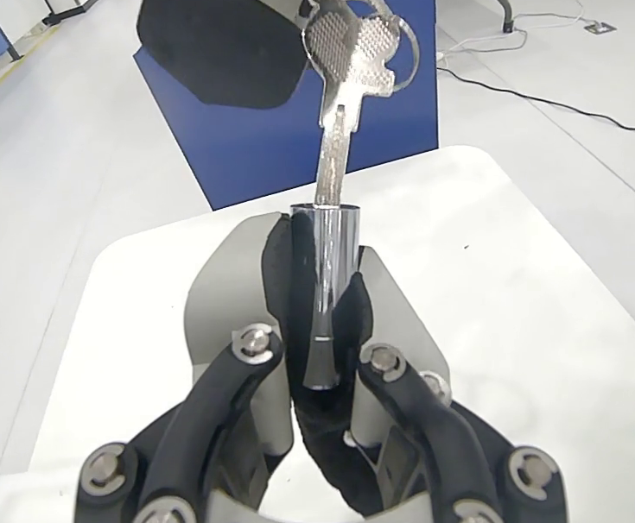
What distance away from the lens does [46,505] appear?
0.339 meters

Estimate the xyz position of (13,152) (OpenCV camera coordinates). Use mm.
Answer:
(-1949, -700, 2595)

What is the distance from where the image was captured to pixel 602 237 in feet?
3.924

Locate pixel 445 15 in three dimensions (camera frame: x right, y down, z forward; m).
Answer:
(0.857, -1.654, 2.694)

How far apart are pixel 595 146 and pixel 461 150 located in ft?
4.033

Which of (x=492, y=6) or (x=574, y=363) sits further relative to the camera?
(x=492, y=6)

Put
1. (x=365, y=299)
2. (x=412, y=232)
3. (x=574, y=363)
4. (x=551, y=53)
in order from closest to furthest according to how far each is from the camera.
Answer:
1. (x=365, y=299)
2. (x=574, y=363)
3. (x=412, y=232)
4. (x=551, y=53)

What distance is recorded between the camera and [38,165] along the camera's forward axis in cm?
236.6

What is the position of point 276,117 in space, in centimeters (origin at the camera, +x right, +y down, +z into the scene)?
(-6.1, -21.3, 61.0)

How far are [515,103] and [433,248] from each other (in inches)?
64.69

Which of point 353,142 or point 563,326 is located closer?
point 563,326

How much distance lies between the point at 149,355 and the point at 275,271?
0.419m

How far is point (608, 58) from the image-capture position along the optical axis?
6.208ft

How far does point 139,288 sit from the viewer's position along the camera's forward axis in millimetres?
552

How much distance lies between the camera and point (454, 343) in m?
0.397

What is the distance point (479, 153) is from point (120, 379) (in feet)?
1.807

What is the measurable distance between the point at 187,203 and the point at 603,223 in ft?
5.006

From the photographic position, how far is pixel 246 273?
0.321 ft

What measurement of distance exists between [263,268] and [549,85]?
86.36 inches

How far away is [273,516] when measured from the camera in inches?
12.91

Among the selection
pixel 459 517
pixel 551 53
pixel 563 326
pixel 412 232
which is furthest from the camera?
pixel 551 53

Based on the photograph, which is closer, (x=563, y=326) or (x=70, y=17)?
(x=563, y=326)

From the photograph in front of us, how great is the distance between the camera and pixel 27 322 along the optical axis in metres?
1.466
